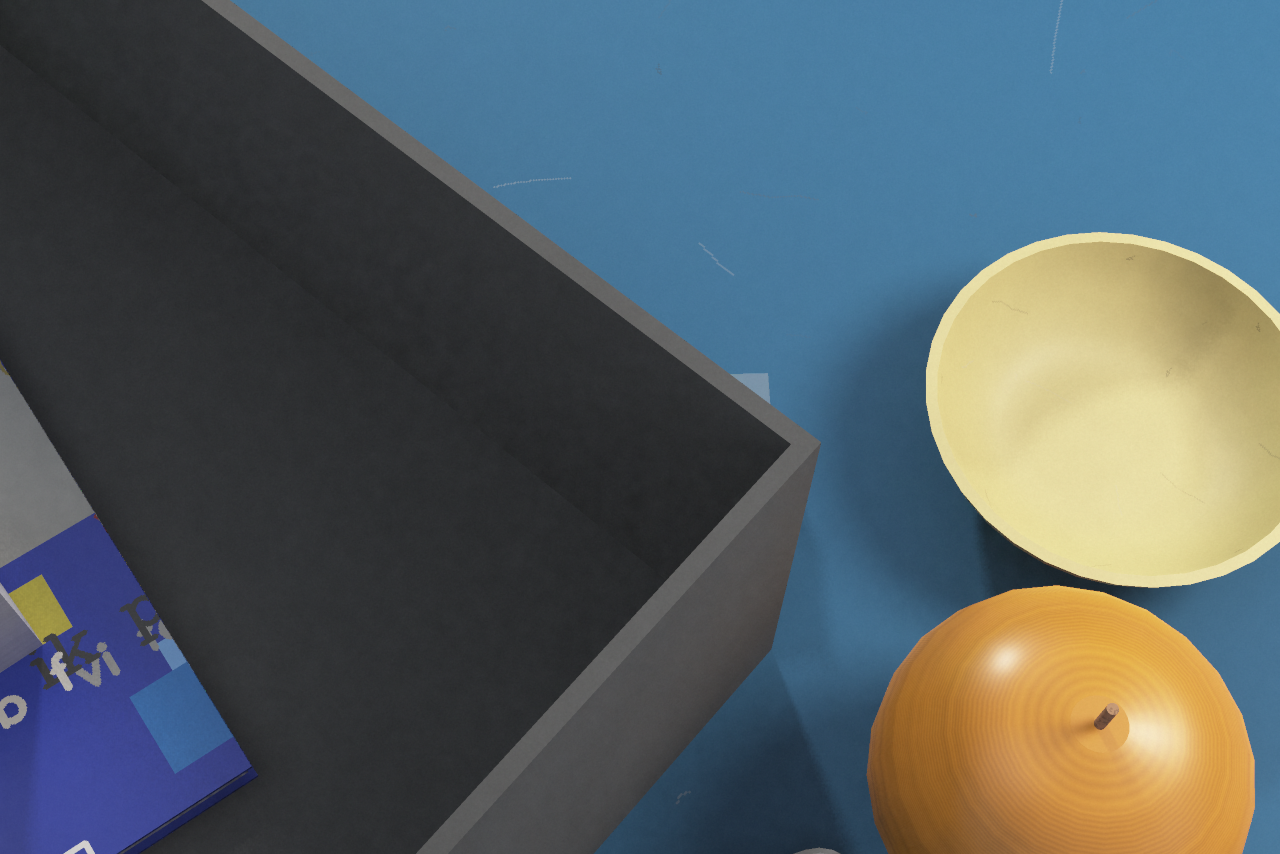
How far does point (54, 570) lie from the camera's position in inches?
16.91

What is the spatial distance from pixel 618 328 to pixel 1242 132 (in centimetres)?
25.6

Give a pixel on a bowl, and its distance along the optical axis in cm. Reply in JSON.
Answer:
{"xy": [1113, 408], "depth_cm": 46.3}

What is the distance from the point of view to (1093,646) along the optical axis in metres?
0.36

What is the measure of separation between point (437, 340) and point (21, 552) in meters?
0.12

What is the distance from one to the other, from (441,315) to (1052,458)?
6.60 inches

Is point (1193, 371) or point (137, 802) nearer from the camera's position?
point (137, 802)

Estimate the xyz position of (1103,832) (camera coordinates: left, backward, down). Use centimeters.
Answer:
(-9.3, -34.2, 8.1)

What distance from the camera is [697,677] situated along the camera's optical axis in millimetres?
377

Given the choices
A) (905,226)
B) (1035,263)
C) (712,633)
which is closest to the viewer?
(712,633)

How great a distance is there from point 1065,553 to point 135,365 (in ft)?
0.83

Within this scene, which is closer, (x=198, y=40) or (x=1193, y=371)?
(x=198, y=40)

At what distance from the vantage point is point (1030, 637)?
36.1 cm

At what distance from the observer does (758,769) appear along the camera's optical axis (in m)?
0.42

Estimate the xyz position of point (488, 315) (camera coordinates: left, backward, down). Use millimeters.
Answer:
(35, -391, -26)

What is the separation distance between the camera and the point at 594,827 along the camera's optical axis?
1.279 ft

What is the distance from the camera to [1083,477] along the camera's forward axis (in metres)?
0.45

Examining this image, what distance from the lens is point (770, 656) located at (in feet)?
1.42
